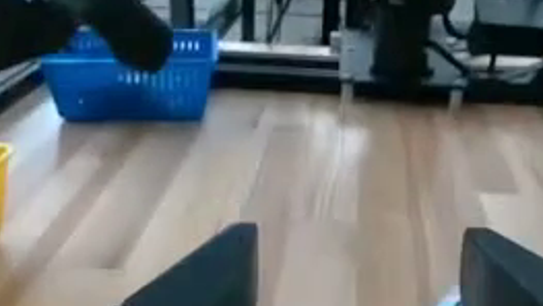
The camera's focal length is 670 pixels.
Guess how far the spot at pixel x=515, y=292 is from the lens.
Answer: Its depth is about 3.3 inches.
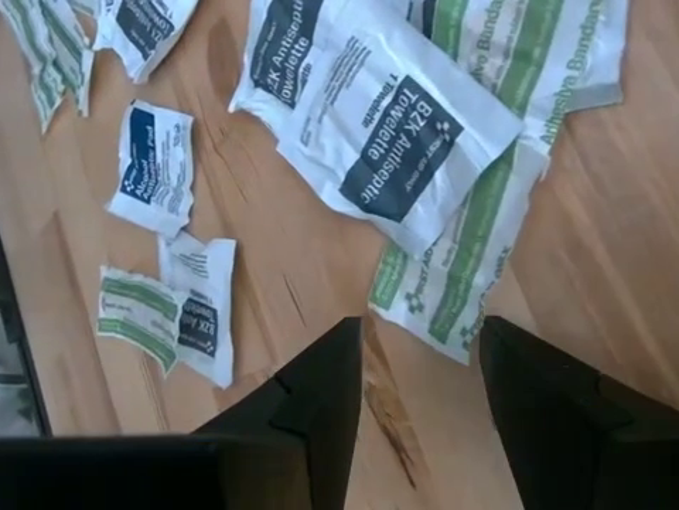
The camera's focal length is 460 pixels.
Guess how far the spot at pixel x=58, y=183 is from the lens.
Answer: Its depth is about 9.9 inches.
